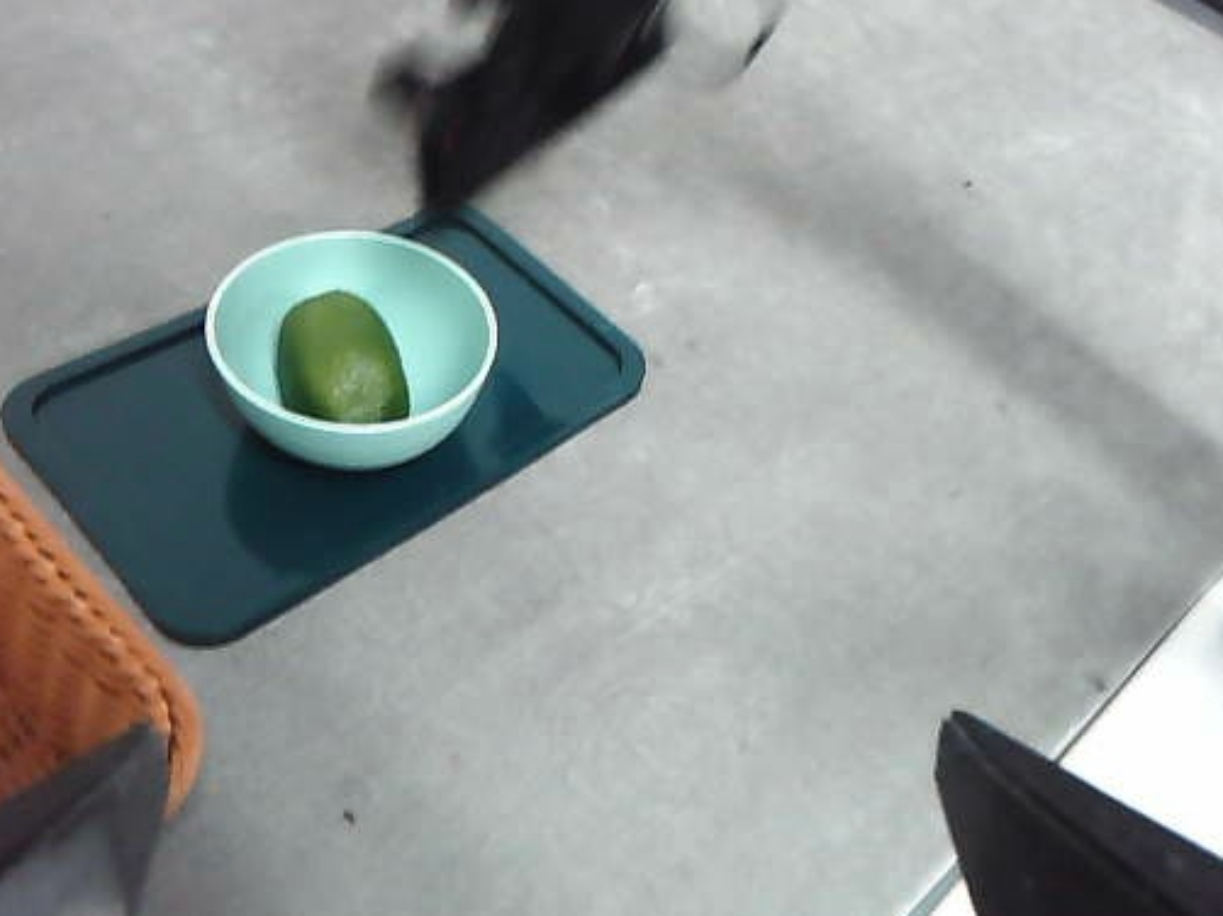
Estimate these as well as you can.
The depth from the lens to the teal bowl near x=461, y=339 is 0.500 m.
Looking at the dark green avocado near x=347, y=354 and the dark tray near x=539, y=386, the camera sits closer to the dark green avocado.
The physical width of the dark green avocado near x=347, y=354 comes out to 0.051 m.
